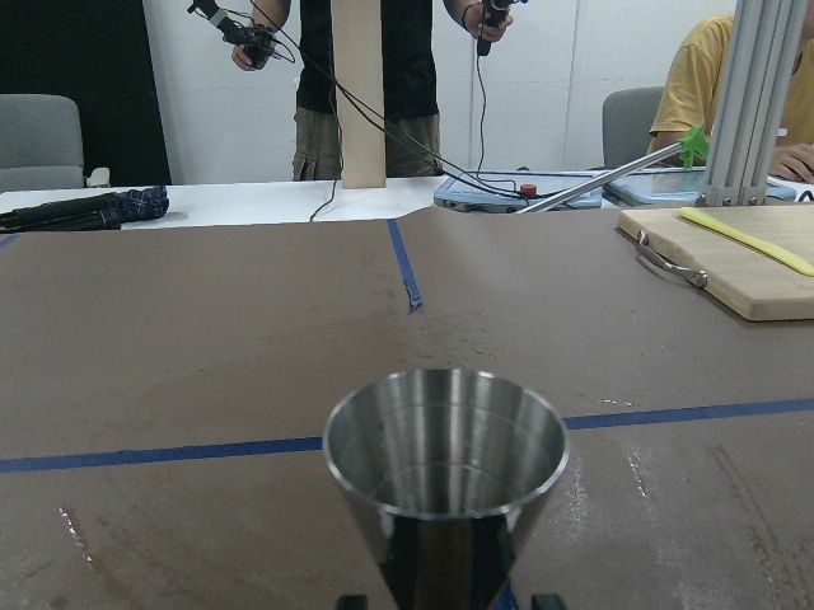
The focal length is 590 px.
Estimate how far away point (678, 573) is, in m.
0.224
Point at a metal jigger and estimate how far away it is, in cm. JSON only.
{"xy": [445, 458], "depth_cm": 18.2}
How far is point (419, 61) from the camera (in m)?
1.468
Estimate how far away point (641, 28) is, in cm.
242.4
